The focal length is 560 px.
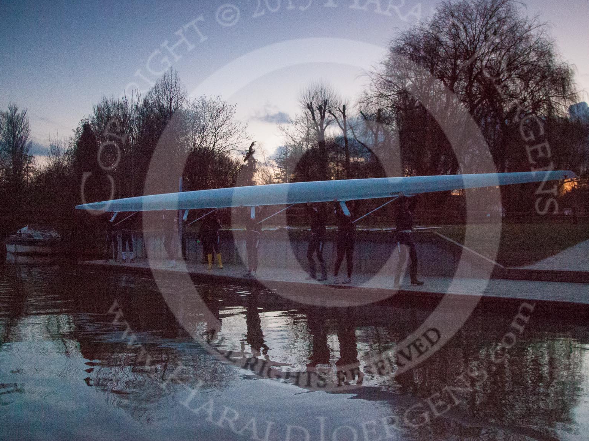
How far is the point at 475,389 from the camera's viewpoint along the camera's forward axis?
556cm

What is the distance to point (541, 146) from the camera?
25.0 m

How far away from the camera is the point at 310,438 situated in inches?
181

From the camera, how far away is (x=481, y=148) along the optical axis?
992 inches

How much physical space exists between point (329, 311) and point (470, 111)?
1773cm

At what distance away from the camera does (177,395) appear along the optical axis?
5702 mm

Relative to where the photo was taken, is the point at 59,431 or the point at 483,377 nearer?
the point at 59,431

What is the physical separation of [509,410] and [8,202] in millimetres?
48105

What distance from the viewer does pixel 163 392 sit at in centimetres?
580

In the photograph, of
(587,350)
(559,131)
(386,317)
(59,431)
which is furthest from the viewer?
(559,131)

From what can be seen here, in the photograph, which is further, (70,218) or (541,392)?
(70,218)

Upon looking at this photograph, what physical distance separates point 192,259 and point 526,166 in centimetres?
1608

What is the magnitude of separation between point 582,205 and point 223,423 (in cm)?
3800

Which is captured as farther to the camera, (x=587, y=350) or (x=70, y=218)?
(x=70, y=218)

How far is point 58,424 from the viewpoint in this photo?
5.00 metres

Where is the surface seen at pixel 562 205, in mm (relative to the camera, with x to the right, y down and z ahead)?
(17205, -971, 35054)

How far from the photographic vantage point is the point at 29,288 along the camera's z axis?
15322 mm

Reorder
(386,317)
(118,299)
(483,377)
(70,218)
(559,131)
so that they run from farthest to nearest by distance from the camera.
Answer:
(70,218) > (559,131) > (118,299) > (386,317) > (483,377)

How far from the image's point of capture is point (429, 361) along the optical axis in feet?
22.1

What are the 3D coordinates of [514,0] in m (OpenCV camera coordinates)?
(10.16, -10.16, 25.12)

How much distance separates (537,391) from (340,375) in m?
2.06

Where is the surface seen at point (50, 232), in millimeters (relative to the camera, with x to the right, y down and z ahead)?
(-13982, 692, 32811)

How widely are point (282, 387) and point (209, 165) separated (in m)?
28.0
